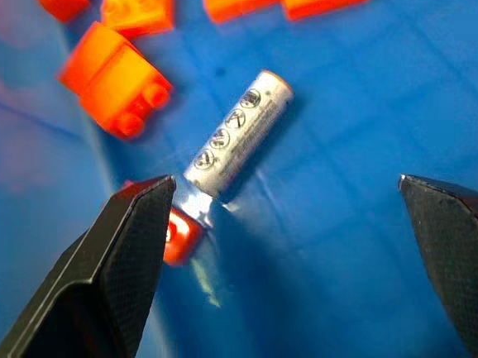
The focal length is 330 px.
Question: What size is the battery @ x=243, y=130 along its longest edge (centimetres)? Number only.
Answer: 4.7

